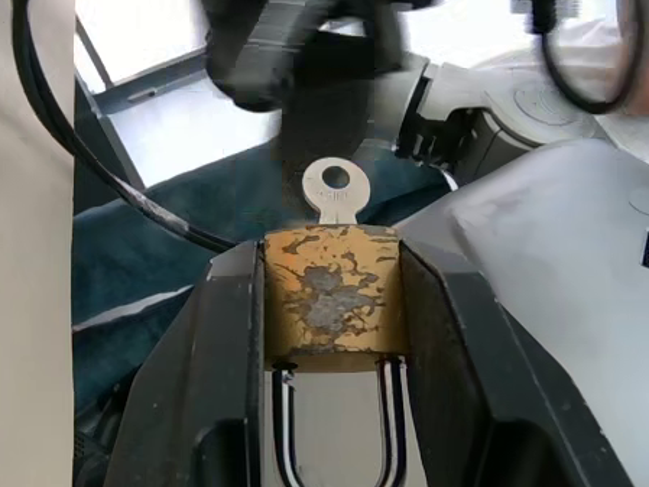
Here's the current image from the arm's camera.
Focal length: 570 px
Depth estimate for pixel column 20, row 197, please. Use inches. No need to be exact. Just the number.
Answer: 9
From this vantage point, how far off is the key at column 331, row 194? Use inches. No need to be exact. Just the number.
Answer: 4
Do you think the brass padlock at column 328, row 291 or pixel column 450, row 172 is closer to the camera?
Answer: brass padlock at column 328, row 291
